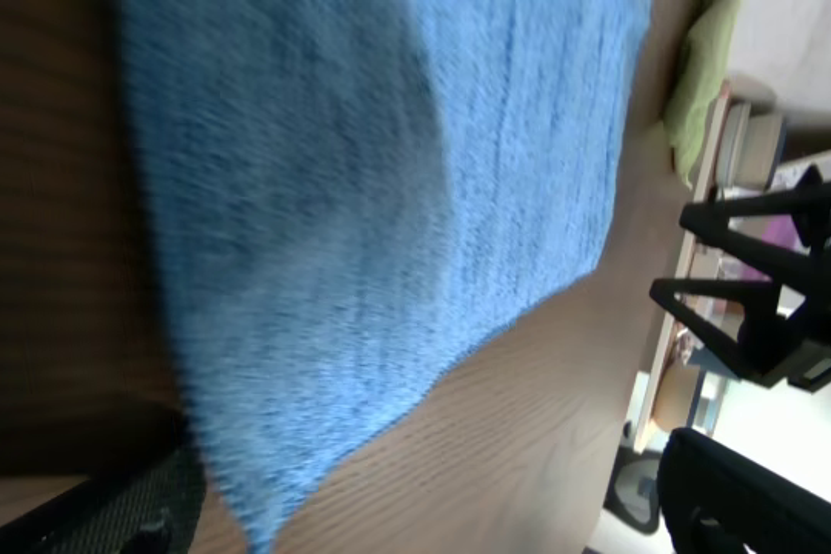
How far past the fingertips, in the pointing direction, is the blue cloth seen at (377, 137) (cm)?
Close to 5.1 centimeters.
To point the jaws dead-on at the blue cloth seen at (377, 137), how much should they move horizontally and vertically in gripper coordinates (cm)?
You'd move 1.0 centimeters to the left and 5.0 centimeters up.
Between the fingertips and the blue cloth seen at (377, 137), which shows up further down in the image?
In the image, the fingertips appear further down.
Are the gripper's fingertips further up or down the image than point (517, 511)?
The gripper's fingertips are further up in the image.
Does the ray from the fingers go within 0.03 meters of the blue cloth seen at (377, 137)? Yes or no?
no
